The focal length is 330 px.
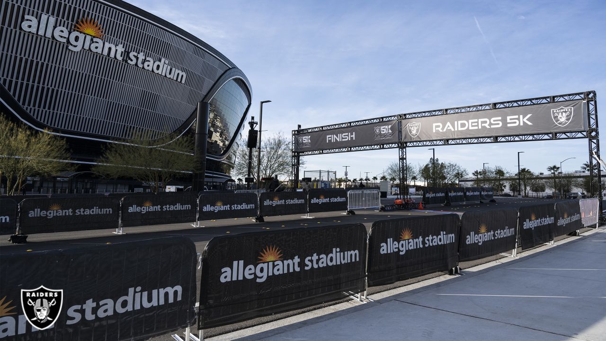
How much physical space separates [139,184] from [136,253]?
161 feet

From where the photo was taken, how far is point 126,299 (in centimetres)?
326

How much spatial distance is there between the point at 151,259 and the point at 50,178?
45.1 m

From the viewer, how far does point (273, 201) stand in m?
16.9

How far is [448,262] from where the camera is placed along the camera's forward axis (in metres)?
6.55

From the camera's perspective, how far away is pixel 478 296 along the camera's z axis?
17.3 ft

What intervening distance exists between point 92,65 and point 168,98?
12.0 meters

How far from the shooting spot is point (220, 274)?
3.79 m

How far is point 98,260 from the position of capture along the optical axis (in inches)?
122

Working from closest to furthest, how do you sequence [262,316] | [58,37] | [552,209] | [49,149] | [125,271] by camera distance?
[125,271] → [262,316] → [552,209] → [49,149] → [58,37]

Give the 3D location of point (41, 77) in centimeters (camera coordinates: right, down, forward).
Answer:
(-3109, -1100, 3938)

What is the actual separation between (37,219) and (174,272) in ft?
34.0

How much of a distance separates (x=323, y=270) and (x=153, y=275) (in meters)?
2.27

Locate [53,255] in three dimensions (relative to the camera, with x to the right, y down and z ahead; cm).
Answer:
(-217, 74, 288)

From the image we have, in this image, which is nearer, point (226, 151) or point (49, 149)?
point (49, 149)

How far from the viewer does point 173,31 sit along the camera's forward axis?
163ft

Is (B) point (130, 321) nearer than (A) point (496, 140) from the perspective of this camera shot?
Yes

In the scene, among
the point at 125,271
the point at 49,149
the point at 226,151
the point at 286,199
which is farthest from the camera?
the point at 226,151

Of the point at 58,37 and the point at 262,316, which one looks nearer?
the point at 262,316

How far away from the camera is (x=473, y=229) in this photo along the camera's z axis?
723cm

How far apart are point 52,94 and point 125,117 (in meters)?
9.11

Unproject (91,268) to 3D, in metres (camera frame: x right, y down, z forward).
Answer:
(-1.96, 0.91, 3.06)

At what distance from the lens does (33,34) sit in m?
36.7
